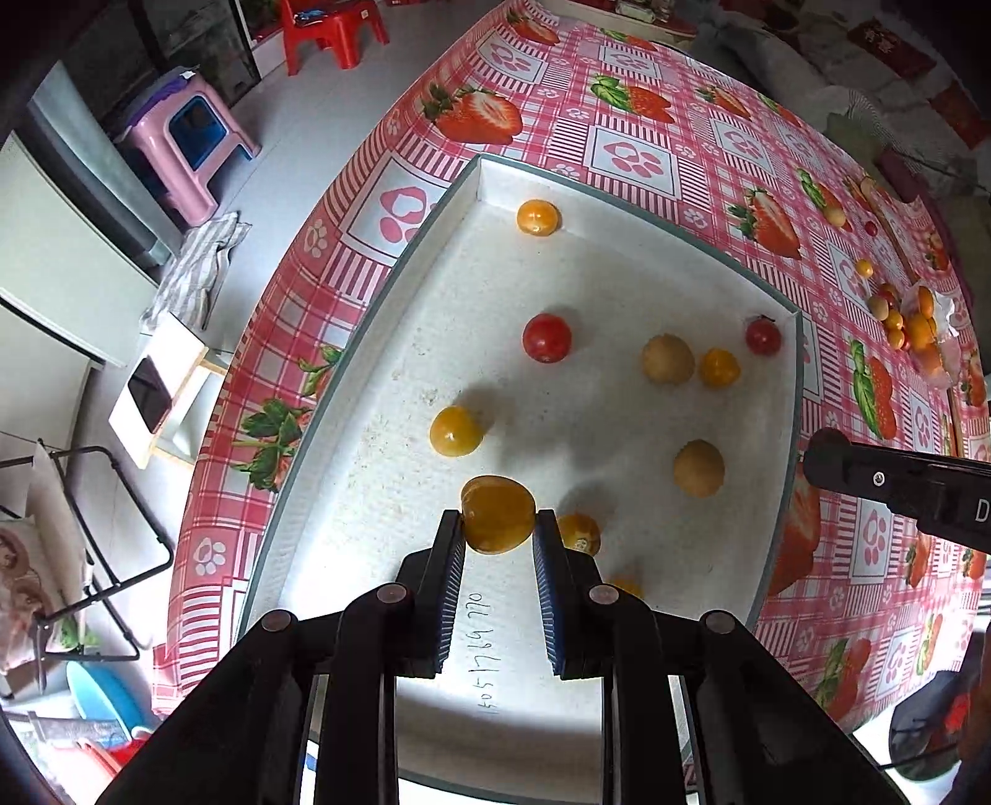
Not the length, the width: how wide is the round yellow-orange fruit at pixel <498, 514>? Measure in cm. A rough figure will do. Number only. 2
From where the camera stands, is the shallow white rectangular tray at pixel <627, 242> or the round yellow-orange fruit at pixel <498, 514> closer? round yellow-orange fruit
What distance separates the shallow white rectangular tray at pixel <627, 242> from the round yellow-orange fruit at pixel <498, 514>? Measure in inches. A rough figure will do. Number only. 7
